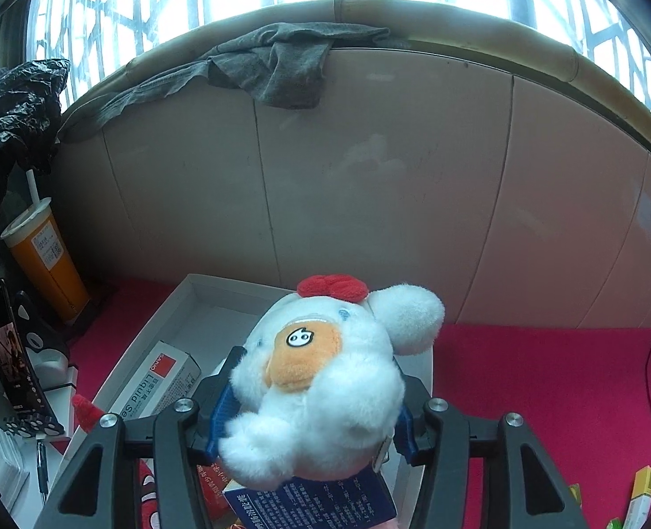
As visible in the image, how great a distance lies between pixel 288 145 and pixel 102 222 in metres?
0.298

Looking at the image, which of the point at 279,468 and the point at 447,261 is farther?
the point at 447,261

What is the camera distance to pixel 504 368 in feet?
0.718

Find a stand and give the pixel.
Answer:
(38, 340)

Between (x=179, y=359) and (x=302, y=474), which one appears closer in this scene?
(x=302, y=474)

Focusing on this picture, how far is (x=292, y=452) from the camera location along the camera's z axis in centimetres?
6.1

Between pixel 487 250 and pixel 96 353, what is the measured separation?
1.430ft

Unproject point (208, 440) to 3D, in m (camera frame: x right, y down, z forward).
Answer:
(-0.033, 0.050, 0.061)

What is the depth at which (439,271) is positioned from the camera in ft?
0.794

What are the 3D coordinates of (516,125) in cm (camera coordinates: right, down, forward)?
(14.6, -10.7, 15.0)

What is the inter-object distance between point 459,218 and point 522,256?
82mm

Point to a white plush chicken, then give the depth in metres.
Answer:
(323, 379), 0.066 metres

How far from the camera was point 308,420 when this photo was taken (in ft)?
0.213

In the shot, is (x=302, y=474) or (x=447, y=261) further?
(x=447, y=261)

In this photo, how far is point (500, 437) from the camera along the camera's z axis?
0.186ft

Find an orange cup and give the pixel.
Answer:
(44,255)

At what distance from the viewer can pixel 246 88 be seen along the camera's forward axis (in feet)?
0.539

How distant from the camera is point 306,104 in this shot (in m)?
0.164

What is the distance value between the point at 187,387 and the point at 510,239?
31.9 centimetres

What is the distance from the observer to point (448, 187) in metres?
0.194
